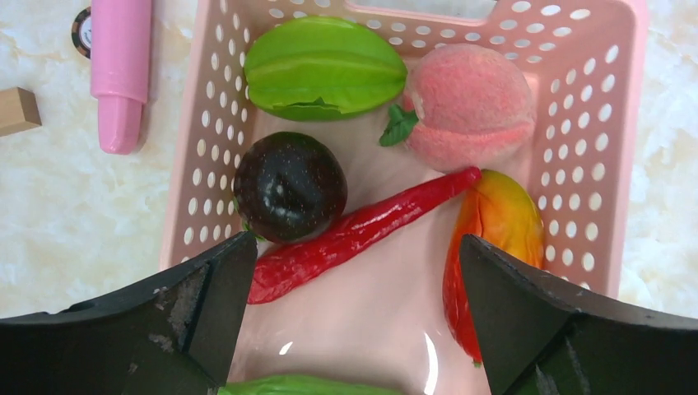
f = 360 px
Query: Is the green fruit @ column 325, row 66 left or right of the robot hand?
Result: left
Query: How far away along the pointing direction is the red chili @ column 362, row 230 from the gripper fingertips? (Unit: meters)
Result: 0.043 meters
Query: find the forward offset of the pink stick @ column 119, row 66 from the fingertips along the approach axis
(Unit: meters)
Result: 0.125 meters
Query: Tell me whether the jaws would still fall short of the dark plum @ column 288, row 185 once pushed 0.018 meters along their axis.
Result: yes
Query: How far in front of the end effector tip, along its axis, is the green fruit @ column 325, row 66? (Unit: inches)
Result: 4.1 inches
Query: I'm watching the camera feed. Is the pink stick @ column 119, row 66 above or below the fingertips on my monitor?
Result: above
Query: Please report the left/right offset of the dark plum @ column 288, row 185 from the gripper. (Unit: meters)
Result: left: 0.035 meters
